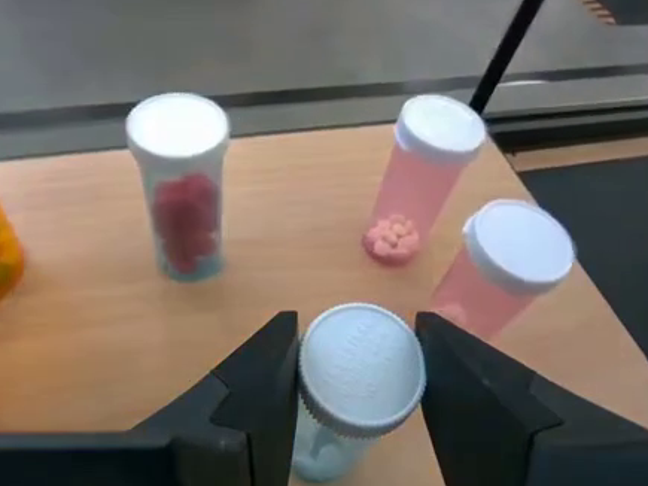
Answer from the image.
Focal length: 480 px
Need the farther of the spot at <341, 106> and the spot at <383, 15> from the camera.
the spot at <383, 15>

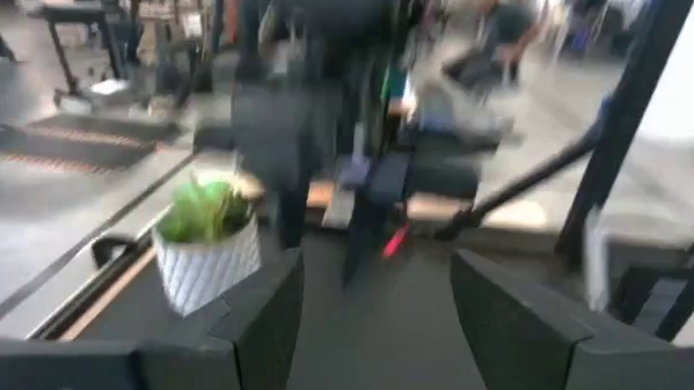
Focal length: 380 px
Need the farther of the table seen at <377, 323> and the spot at <198, 90> from the camera.
the spot at <198, 90>

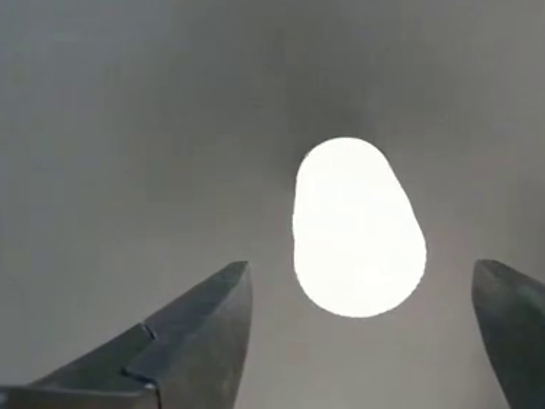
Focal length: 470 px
Need the farther of the upright white medicine bottle seen at <360, 228> and the spot at <312, 150> from the camera.
the spot at <312, 150>

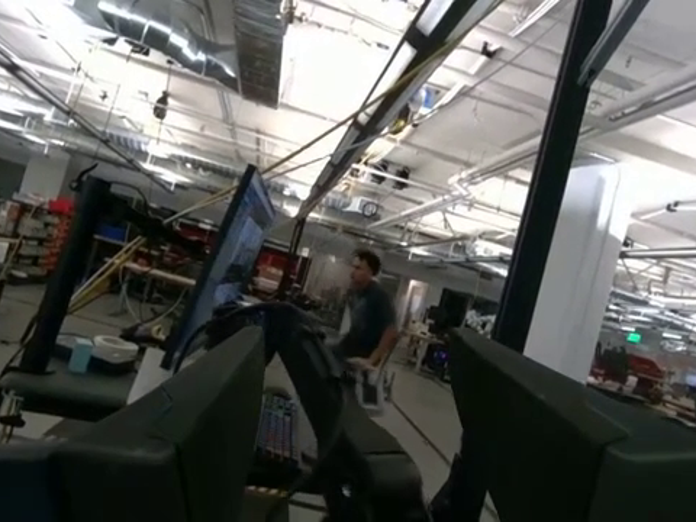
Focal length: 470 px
Need the farther of the spot at <128, 302> and the spot at <92, 157> from the camera.
the spot at <128, 302>

